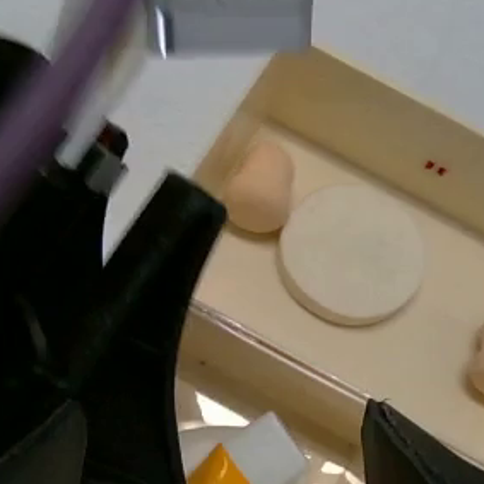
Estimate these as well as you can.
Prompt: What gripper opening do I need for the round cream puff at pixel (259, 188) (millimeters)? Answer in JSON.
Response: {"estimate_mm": 37}

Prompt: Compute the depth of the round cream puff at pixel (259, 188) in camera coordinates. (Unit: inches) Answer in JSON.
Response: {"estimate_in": 14.7}

